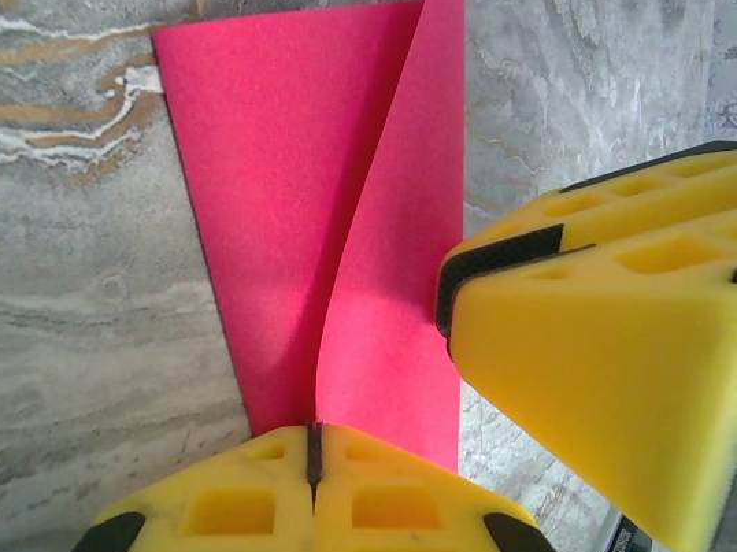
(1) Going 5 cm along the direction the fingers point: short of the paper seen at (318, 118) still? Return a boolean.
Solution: False
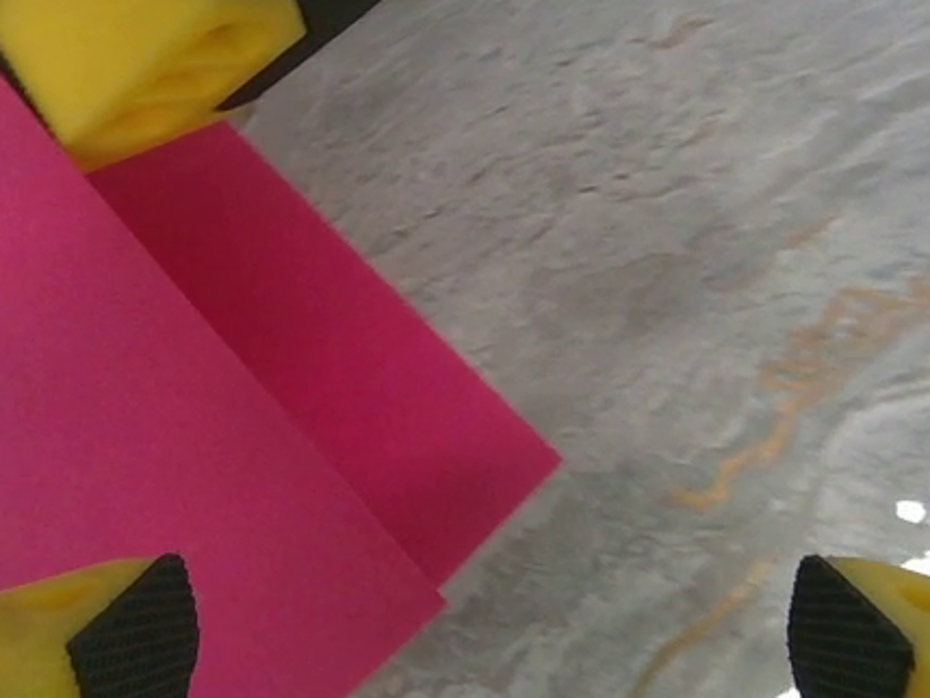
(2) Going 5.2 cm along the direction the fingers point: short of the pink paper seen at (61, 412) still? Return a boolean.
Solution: False
